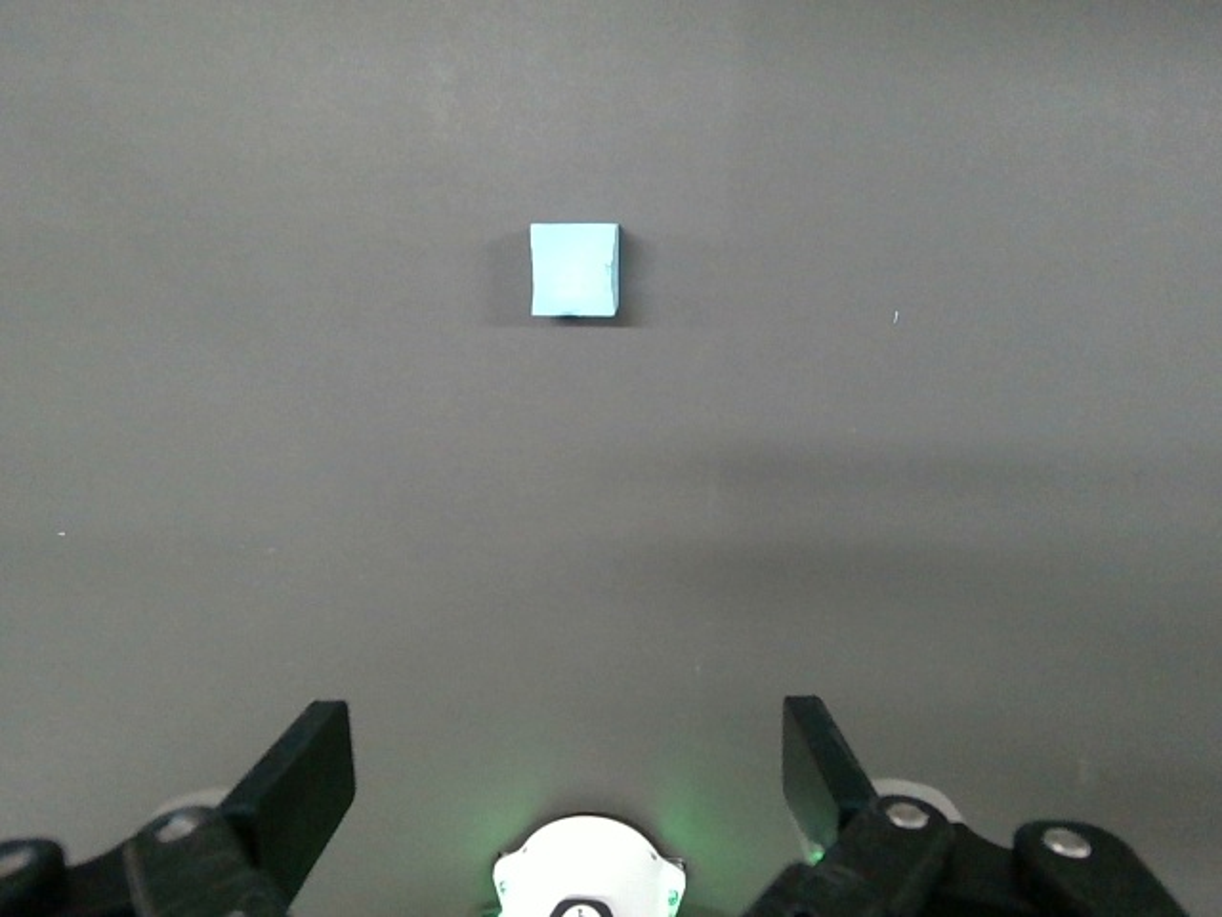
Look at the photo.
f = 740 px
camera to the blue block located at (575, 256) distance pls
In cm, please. roughly 52.8 cm
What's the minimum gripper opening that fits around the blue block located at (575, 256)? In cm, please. roughly 6.0 cm
